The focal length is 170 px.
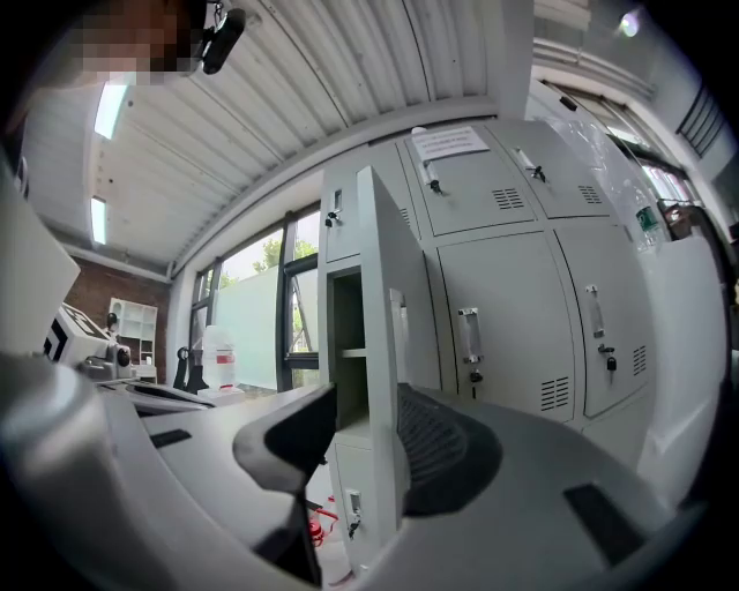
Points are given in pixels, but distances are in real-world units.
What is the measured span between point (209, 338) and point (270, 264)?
992 mm

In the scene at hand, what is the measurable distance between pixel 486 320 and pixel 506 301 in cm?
5.6

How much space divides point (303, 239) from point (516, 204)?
169.6 centimetres

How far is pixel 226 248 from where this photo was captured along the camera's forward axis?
2.06 metres

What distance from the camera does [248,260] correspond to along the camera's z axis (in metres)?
1.93

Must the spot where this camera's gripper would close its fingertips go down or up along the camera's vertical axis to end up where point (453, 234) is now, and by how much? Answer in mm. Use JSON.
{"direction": "up", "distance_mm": 194}

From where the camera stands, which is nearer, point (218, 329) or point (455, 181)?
point (455, 181)

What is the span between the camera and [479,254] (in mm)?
330

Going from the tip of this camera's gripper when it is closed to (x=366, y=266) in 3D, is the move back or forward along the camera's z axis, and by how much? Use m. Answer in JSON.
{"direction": "forward", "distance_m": 0.038}

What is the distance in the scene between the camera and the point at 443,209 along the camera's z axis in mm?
381

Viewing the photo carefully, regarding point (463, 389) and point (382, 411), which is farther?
point (463, 389)

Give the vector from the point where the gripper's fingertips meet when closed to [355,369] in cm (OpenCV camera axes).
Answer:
(-3.8, 17.2, 40.7)

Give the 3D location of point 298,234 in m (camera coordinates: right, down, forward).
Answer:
(-0.733, -0.643, 1.669)

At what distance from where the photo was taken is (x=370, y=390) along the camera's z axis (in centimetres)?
12.1

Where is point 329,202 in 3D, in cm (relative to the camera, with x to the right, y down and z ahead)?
(-13.1, -31.2, 52.6)

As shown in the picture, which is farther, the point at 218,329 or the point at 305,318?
the point at 305,318

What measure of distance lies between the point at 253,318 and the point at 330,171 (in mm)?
1709

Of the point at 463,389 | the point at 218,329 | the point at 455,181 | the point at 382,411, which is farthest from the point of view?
the point at 218,329

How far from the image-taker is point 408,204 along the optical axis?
419mm

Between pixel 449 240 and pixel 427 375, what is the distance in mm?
291

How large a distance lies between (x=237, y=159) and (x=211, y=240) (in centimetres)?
123.2

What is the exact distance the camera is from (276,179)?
1361mm

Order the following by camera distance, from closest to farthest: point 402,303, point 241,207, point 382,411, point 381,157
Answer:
point 382,411, point 402,303, point 381,157, point 241,207

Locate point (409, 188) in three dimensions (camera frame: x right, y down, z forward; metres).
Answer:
(0.110, -0.299, 0.429)

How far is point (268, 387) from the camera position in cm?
145.4

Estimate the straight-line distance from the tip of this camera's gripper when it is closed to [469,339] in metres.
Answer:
0.28

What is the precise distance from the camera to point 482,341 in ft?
0.97
